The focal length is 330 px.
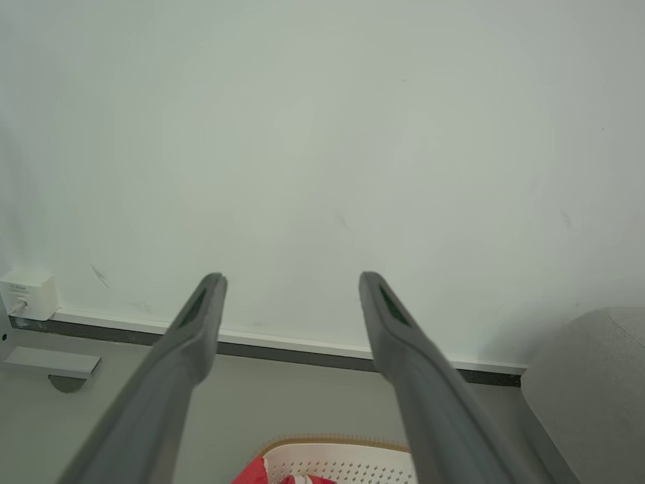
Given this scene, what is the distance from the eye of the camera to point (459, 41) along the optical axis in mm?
519

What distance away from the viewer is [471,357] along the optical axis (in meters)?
0.80

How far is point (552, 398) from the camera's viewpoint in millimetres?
609

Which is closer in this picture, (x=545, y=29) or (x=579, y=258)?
(x=545, y=29)

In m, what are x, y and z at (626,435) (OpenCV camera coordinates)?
(0.434, 0.277, 0.478)

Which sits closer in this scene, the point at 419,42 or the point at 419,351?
the point at 419,351

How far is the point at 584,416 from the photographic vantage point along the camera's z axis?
54.6 centimetres

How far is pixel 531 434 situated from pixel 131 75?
3.208 feet

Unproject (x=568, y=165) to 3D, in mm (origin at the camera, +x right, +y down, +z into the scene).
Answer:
(428, -133, 617)

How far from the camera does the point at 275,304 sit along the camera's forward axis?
69.7cm

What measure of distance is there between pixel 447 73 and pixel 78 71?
58.3cm

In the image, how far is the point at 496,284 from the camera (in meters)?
0.72

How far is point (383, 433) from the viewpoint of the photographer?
2.129 ft

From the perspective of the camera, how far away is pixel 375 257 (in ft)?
2.19

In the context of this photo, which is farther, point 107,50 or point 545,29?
point 545,29

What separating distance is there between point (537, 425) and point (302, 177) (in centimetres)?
64.3

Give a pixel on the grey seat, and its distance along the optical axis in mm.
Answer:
(619,382), 511 mm

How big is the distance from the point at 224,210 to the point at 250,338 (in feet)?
1.00
